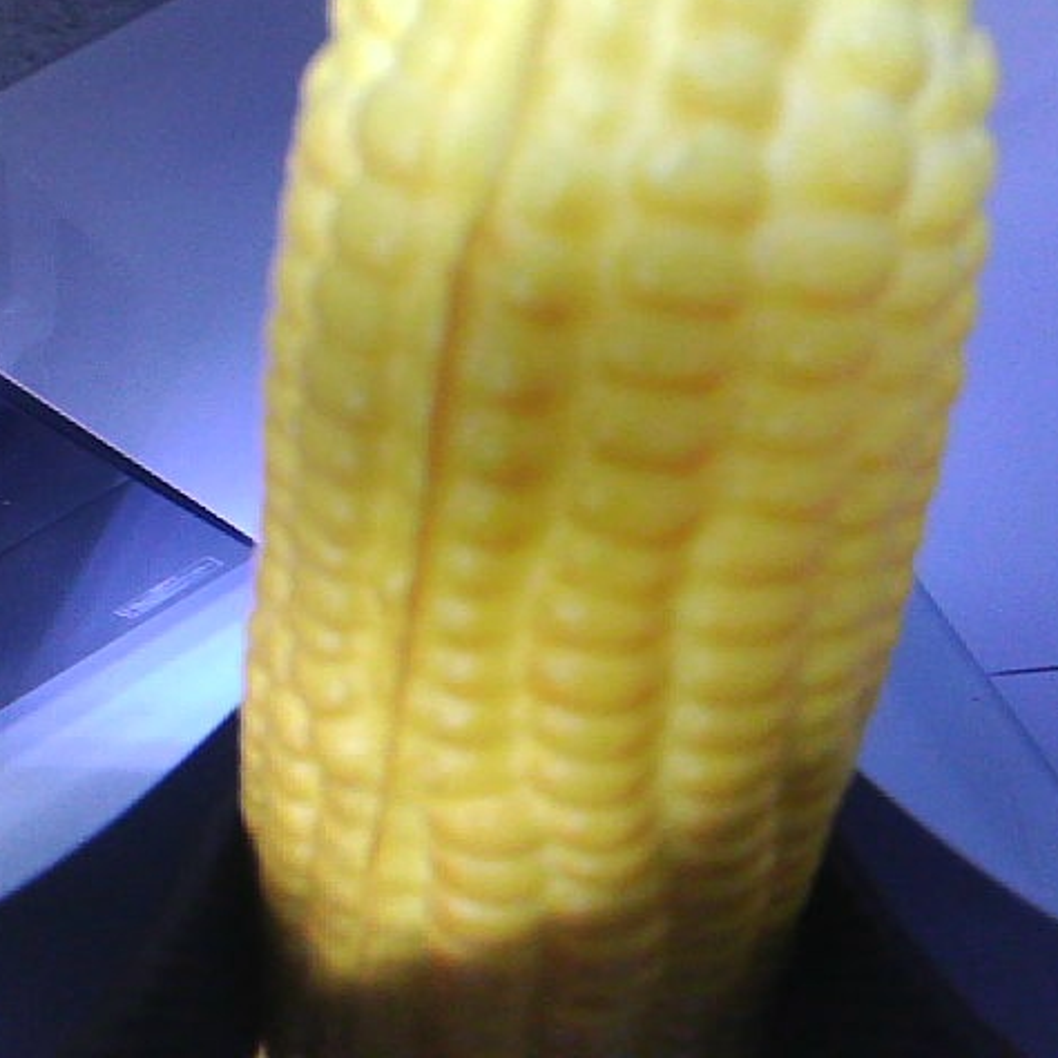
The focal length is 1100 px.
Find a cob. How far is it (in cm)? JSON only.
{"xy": [632, 260], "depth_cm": 6.4}
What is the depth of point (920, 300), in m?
0.068
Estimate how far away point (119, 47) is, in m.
0.373
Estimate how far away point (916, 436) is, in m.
0.074
